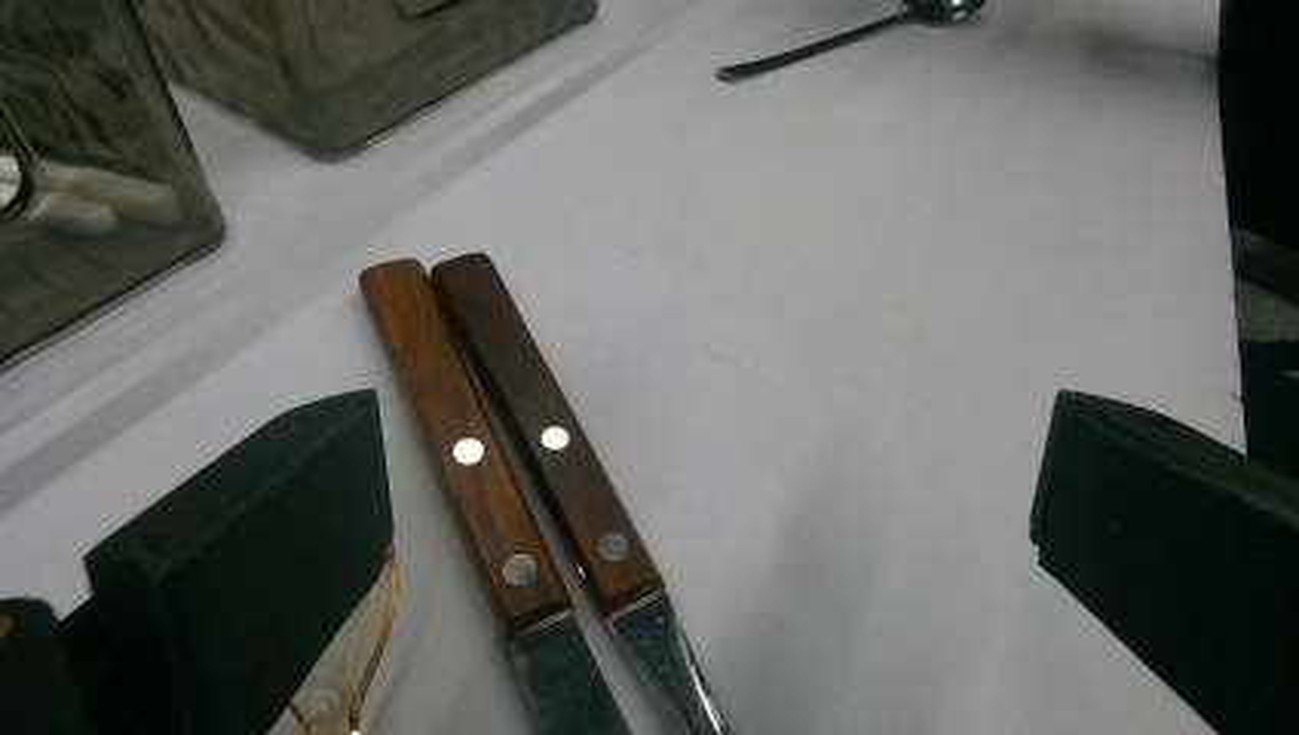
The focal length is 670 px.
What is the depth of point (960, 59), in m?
0.309
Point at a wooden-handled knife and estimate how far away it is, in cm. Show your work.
Location: (608, 546)
Opposite edges: (552, 514), (611, 482)
Span in pixels = sqrt((611 - 552)^2 + (514 - 482)^2) = 67 px
Actual span ≈ 1.3 cm
Depth = focal length * actual span / span in pixels = 670 * 1.3 / 67 = 13.0 cm
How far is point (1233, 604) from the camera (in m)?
0.061
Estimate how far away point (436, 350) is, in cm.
15.1
